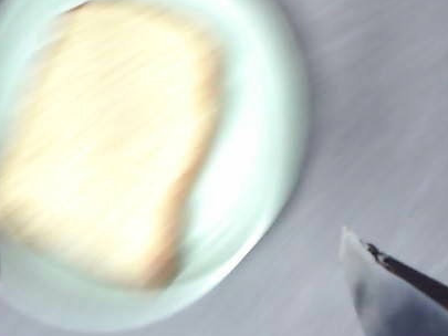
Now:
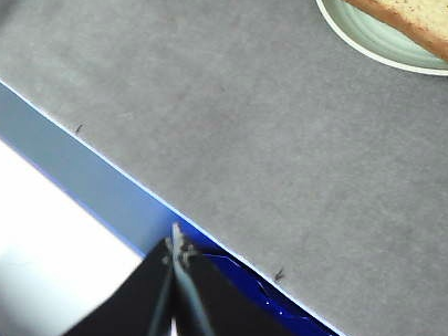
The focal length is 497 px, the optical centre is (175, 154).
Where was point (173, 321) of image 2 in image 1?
on the gripper
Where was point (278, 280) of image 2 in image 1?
out of view
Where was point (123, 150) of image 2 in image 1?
out of view
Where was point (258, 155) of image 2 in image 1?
out of view
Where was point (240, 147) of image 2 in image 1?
out of view
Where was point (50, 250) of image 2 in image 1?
out of view
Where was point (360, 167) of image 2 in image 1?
out of view
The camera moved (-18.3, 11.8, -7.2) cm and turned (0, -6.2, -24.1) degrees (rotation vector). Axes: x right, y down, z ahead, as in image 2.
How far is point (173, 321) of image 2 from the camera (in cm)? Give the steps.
Match in image 1: it moves with the camera, so can't triangulate
Depth: about 11.8 cm
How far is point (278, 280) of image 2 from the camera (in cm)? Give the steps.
Match in image 1: out of view, so can't triangulate
Depth: about 34.0 cm
